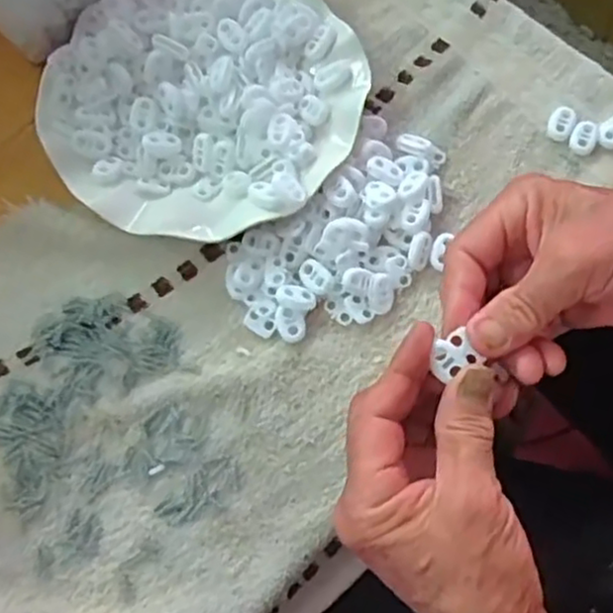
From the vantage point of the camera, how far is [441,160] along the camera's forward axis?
40.6 centimetres

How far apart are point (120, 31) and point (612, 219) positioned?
292 mm

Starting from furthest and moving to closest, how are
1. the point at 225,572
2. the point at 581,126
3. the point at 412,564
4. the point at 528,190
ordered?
the point at 581,126 → the point at 225,572 → the point at 528,190 → the point at 412,564

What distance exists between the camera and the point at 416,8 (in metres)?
0.441

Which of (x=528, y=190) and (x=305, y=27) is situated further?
(x=305, y=27)

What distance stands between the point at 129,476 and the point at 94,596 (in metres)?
0.059

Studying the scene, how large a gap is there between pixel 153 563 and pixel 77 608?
0.135ft

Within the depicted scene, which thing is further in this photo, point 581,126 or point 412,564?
point 581,126

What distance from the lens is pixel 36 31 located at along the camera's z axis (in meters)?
0.421

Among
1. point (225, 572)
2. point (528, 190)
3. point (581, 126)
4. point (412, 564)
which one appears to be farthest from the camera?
point (581, 126)

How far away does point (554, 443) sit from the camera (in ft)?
1.694

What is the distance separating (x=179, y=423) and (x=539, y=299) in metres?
0.198

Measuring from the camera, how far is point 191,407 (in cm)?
37.4

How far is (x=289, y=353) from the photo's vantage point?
378 mm

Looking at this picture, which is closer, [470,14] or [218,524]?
[218,524]

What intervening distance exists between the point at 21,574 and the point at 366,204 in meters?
0.263

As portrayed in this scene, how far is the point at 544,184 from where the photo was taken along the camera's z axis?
30.9 centimetres

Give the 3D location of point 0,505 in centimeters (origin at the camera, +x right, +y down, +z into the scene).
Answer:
(-15.7, 10.3, 36.4)

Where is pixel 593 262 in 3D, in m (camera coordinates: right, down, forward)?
(0.119, -0.018, 0.280)

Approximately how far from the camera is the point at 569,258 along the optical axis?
0.926 feet

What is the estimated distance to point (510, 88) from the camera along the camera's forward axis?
420 mm

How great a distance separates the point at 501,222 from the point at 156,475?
21.8 cm

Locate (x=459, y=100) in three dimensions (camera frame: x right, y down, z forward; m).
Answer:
(0.094, -0.127, 0.418)
